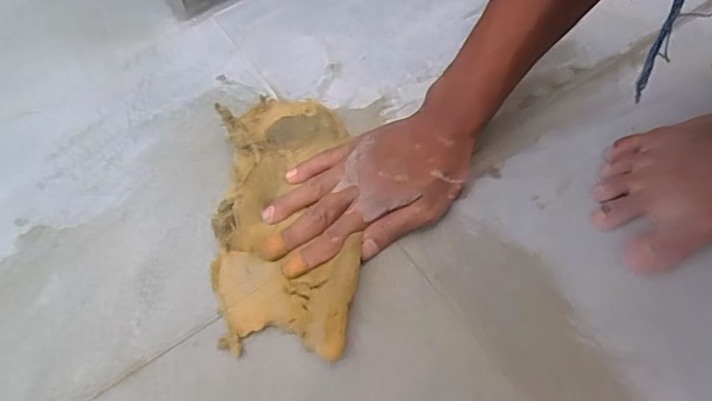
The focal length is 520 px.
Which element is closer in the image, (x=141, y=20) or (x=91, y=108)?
(x=91, y=108)

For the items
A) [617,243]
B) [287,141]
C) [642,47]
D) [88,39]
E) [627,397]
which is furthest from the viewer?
[88,39]

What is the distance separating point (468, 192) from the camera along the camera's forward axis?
1.421 feet

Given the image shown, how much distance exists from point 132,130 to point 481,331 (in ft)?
1.182

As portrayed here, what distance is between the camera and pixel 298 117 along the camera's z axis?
0.467 metres

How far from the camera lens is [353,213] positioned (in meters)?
0.400

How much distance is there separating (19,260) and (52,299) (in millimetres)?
51

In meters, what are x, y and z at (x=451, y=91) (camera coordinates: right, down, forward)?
(0.074, -0.084, 0.401)

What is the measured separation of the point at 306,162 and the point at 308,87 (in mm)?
101

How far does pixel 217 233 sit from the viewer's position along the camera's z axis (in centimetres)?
40.9

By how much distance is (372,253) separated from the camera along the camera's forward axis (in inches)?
15.92

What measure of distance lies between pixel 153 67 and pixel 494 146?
0.344 meters

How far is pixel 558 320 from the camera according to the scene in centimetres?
37.5

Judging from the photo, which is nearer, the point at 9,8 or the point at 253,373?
the point at 253,373

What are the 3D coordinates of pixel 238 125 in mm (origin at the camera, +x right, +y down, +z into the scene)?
(-101, -64, 445)

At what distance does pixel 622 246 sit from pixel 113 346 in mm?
389

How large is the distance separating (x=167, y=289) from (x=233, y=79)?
21.9cm

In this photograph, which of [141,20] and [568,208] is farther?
[141,20]

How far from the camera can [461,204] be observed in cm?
42.8

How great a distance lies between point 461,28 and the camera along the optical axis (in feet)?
1.739

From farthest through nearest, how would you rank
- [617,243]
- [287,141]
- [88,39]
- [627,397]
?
1. [88,39]
2. [287,141]
3. [617,243]
4. [627,397]

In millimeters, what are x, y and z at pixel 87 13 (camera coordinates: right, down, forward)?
(-301, -209, 580)

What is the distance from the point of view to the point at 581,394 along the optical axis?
349 millimetres
